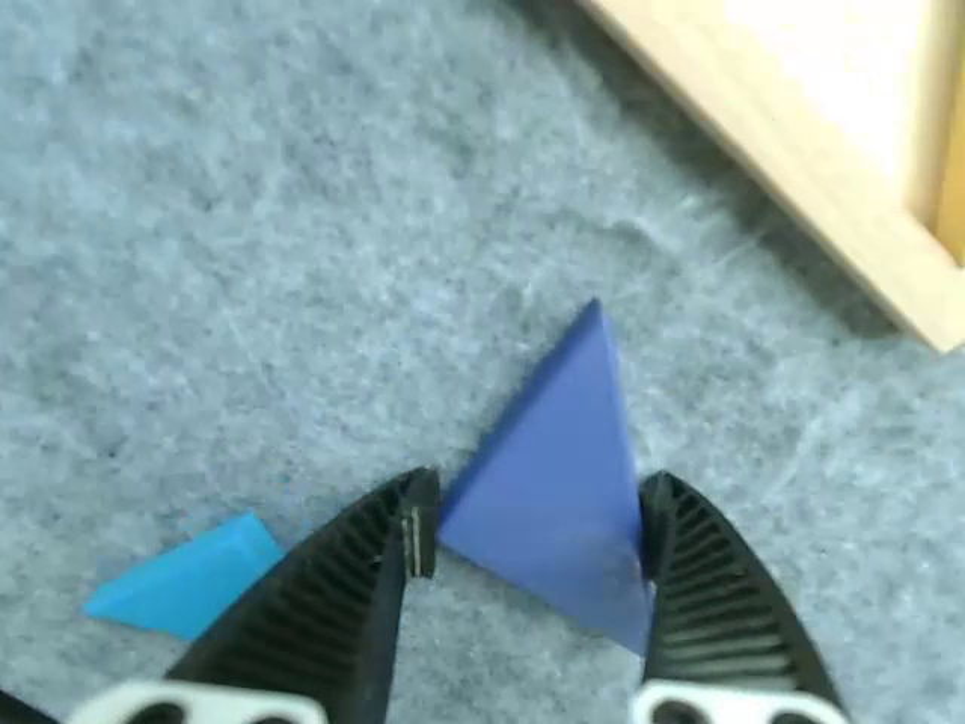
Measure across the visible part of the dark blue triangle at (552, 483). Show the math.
Real size: about 3.0 cm
Edges: (448, 495), (634, 475)
Size in pixels = sqrt((634 - 448)^2 + (495 - 475)^2) = 187 px
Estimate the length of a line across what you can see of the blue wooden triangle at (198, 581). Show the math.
Real size: about 2.9 cm
Edges: (129, 623), (271, 538)
Size in pixels = sqrt((271 - 129)^2 + (623 - 538)^2) = 165 px
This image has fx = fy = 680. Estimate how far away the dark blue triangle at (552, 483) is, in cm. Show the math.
Distance from the camera = focal length * real size / size in pixels = 680 * 3.0 / 187 = 10.9 cm
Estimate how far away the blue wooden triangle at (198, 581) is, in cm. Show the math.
Distance from the camera = focal length * real size / size in pixels = 680 * 2.9 / 165 = 12.0 cm
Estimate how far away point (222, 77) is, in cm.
9.1
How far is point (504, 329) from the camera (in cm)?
10.3
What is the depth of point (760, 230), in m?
0.097
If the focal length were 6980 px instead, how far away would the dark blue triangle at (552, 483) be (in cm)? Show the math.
Distance from the camera = focal length * real size / size in pixels = 6980 * 3.0 / 187 = 112.0 cm
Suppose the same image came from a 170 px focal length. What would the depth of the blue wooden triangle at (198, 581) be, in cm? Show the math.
Distance from the camera = focal length * real size / size in pixels = 170 * 2.9 / 165 = 3.0 cm
